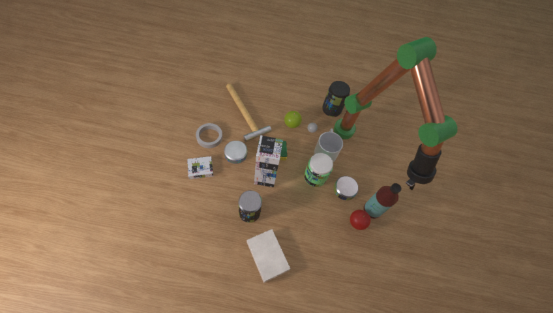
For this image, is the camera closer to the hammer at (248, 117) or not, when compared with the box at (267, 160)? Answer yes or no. no
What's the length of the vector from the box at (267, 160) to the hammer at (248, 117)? around 331 millimeters
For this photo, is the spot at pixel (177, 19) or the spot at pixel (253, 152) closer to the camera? the spot at pixel (253, 152)
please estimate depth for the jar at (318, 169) around 1025 millimeters
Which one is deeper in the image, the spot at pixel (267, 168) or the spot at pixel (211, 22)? the spot at pixel (211, 22)
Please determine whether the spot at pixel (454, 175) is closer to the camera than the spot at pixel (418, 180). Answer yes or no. no
